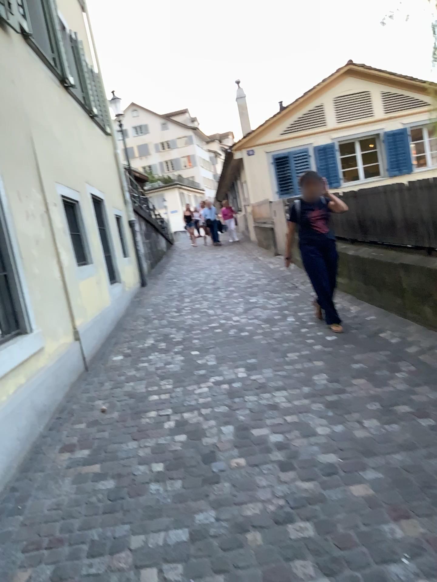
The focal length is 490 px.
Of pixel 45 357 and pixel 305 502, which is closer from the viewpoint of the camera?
pixel 305 502

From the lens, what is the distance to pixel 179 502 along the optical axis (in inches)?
91.0

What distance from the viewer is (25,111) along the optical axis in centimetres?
448

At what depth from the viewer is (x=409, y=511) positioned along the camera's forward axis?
2.03 metres

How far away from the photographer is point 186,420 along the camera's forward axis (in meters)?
3.19

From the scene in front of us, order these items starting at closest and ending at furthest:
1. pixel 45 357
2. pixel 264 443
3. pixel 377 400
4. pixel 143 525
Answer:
pixel 143 525 → pixel 264 443 → pixel 377 400 → pixel 45 357

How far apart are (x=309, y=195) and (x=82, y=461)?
3.15 m

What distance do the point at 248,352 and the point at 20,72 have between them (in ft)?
10.9

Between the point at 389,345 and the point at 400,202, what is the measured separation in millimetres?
1338

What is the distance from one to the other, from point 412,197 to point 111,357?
3.22 meters

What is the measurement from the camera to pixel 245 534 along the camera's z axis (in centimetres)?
203

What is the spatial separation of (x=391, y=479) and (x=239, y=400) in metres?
1.33

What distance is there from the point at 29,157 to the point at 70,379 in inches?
79.7

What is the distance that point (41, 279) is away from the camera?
412cm

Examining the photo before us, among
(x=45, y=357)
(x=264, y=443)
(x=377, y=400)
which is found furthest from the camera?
(x=45, y=357)

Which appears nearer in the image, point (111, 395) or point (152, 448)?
point (152, 448)

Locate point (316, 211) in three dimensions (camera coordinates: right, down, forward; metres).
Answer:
(0.98, -0.72, 4.80)

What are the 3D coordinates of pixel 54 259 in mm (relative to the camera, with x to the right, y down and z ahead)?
(-1522, -238, 4547)

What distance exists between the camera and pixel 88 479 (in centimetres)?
262

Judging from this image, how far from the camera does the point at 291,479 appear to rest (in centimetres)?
237

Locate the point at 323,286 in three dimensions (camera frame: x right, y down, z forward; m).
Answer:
(1.06, 0.02, 4.87)

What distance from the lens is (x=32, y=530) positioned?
225 cm
